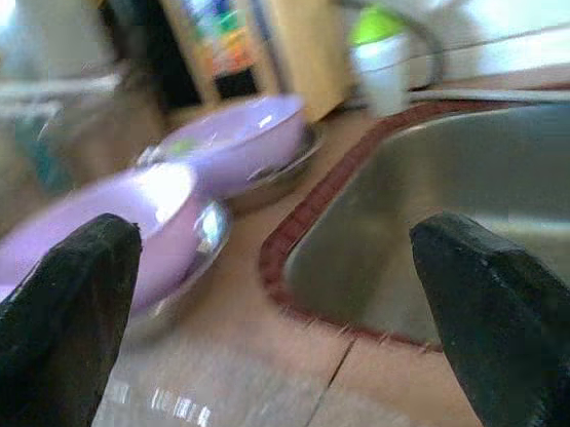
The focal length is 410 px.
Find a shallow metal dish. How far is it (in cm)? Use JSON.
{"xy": [153, 319], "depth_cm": 23.2}
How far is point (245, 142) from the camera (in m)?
0.333
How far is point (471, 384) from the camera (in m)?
0.078
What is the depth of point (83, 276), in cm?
6.9
